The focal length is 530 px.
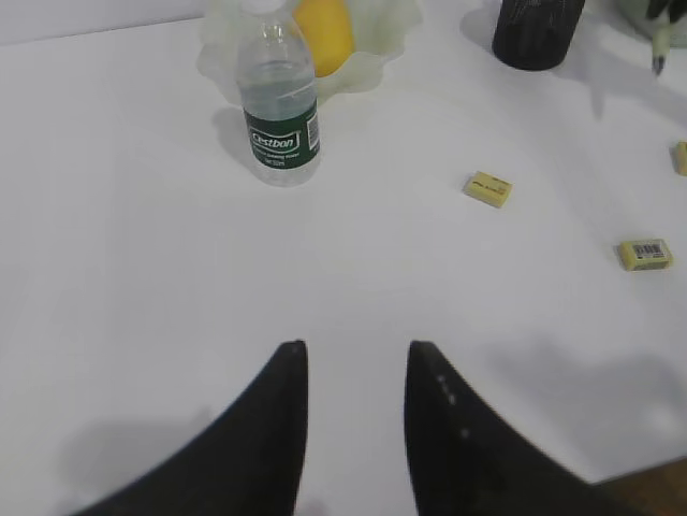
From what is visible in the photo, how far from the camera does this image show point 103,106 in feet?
1.751

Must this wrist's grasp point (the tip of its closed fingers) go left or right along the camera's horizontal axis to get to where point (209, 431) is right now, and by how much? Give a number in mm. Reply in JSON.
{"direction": "left", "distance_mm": 23}

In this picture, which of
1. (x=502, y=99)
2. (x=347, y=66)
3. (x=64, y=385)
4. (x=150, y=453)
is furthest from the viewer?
(x=502, y=99)

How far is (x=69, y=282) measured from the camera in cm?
41.0

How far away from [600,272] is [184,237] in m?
0.330

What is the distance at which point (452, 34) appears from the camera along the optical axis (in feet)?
1.964

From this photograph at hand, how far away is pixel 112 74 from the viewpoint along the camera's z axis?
0.566m

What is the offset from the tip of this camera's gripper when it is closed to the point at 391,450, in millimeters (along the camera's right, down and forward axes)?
(27, 101, 211)

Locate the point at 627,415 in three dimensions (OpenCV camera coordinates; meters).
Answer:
(0.183, 0.114, 0.344)

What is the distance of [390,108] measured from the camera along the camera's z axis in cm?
52.6

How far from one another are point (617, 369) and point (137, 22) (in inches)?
23.68

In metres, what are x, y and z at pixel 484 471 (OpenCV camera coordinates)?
(0.019, 0.031, 0.070)

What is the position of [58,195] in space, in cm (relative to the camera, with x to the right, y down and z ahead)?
(-24.8, -3.7, 46.4)

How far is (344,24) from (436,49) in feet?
0.369

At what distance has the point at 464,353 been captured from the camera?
0.370 metres

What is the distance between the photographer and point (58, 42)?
602 mm

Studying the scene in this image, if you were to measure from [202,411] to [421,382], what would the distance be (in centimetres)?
28.6

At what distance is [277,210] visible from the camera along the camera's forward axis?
450 millimetres

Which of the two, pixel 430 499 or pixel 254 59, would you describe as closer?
pixel 430 499

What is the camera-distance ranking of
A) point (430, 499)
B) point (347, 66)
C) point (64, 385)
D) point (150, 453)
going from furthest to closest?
point (347, 66) > point (64, 385) > point (150, 453) > point (430, 499)

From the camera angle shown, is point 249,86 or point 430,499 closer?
point 430,499

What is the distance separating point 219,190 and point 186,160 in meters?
0.052

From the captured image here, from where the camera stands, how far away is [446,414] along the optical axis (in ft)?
0.282

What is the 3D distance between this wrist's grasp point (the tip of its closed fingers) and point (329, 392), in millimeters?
245

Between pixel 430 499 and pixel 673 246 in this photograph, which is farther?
pixel 673 246

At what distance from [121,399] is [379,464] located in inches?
6.89

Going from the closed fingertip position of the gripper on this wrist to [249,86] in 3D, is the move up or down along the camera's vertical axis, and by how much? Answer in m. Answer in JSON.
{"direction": "up", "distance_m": 0.143}
